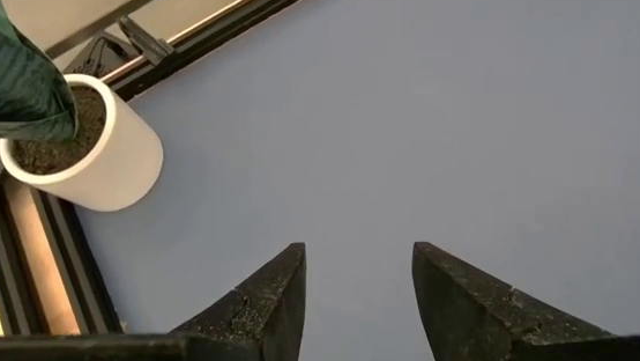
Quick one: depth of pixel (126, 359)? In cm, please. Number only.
3.5
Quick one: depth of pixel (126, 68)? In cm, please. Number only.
38.3
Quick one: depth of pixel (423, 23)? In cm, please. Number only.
38.0
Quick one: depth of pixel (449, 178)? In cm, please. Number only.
31.5
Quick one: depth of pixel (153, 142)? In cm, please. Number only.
34.5
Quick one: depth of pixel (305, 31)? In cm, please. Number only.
39.5
